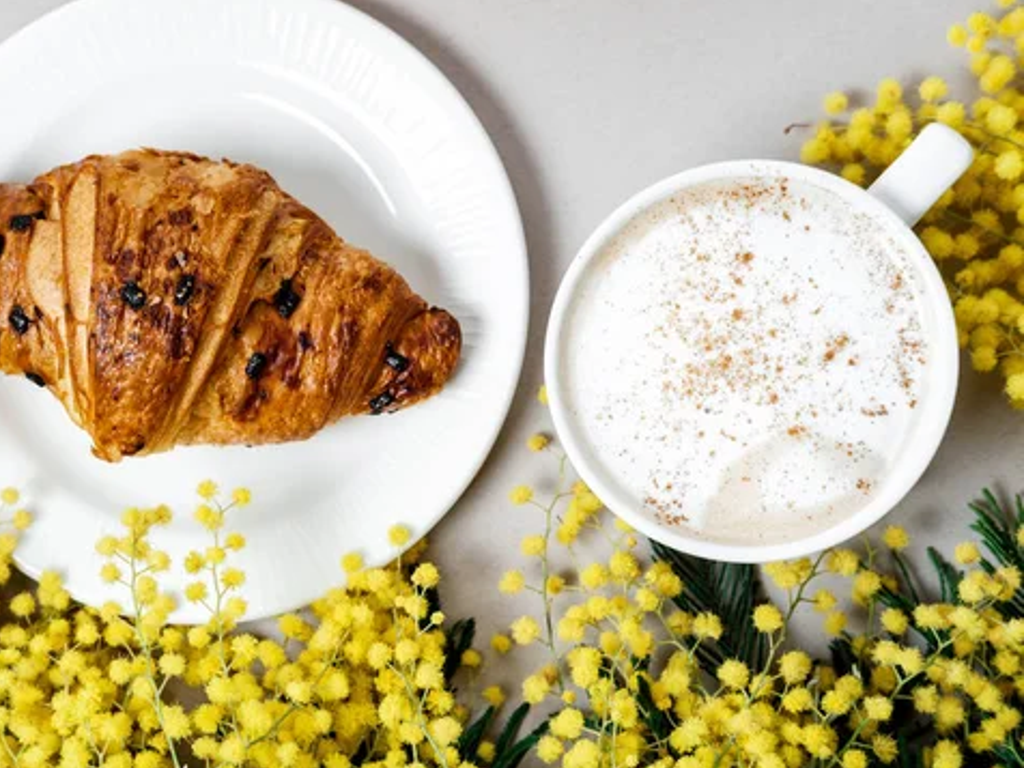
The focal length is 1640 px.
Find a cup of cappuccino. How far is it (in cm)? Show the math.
Position in the image: (760, 353)
Endpoints: (601, 495), (971, 155)
Size in pixels = √((971 − 601)² + (495 − 155)²) = 502 px
Physical size ≈ 12.5 cm
Distance = focal length × physical size / size in pixels = 1640 × 12.5 / 502 = 40.8 cm
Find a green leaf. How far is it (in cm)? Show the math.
Position in the image: (723, 603)
Endpoints: (655, 541), (758, 667)
Size in pixels = √((758 − 655)² + (667 − 541)²) = 163 px
Physical size ≈ 4.5 cm
Distance = focal length × physical size / size in pixels = 1640 × 4.5 / 163 = 45.3 cm
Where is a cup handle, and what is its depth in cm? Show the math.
Position in the image: (923, 173)
Endpoints: (889, 207), (960, 136)
Size in pixels = √((960 − 889)² + (207 − 136)²) = 100 px
Physical size ≈ 2.4 cm
Distance = focal length × physical size / size in pixels = 1640 × 2.4 / 100 = 39.4 cm
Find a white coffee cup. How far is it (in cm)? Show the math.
Position in the image: (932, 297)
Endpoints: (605, 500), (971, 155)
Size in pixels = √((971 − 605)² + (500 − 155)²) = 503 px
Physical size ≈ 12.3 cm
Distance = focal length × physical size / size in pixels = 1640 × 12.3 / 503 = 40.1 cm
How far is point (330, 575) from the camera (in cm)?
45.4
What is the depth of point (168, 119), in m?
0.467
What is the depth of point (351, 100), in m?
0.461
